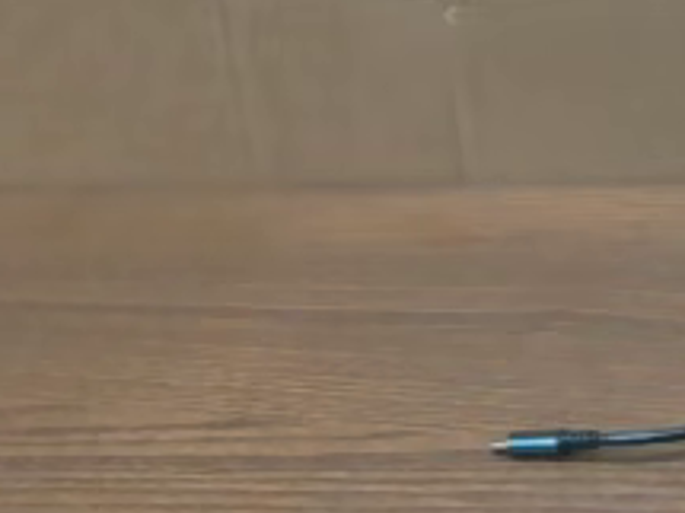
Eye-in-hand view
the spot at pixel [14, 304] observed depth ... 61.1 cm.
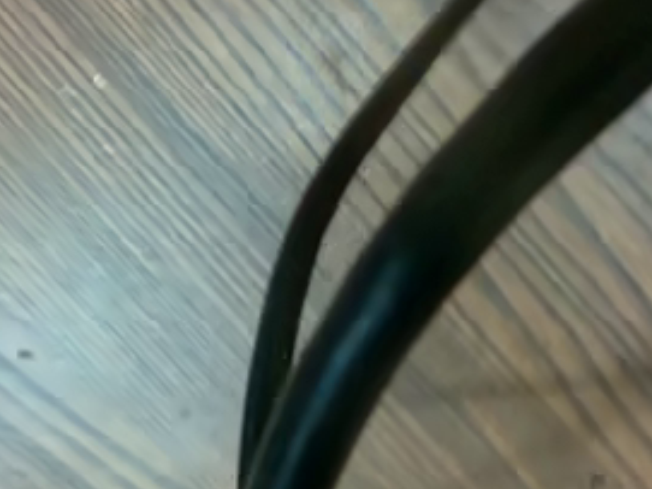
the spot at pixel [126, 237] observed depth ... 23.9 cm.
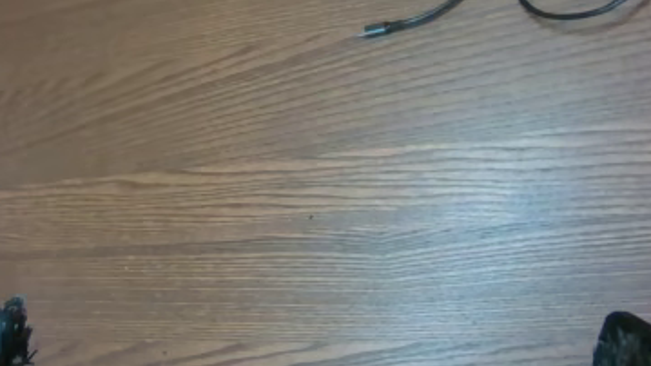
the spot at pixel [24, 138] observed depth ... 65.8 cm.
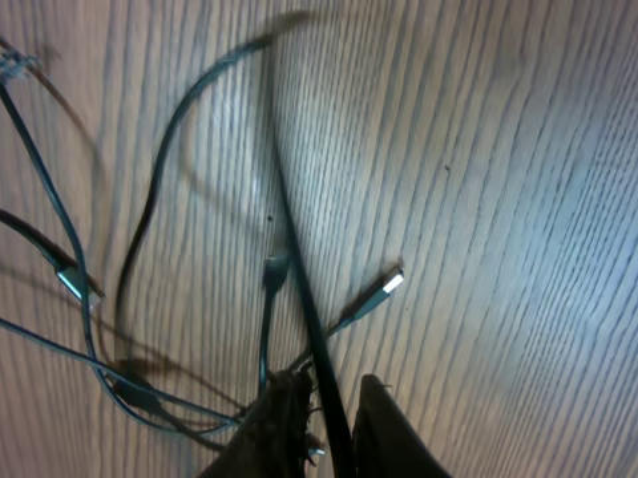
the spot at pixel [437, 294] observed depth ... 25.8 cm.
